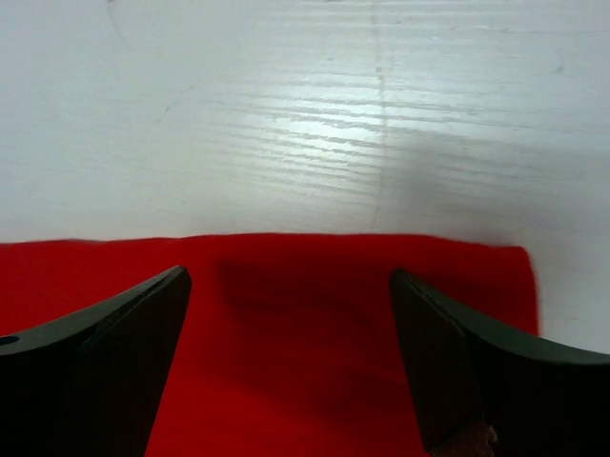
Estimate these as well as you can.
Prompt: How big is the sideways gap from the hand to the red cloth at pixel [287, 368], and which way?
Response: 0.002m left

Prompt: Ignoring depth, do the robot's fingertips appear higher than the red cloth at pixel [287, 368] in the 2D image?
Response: yes

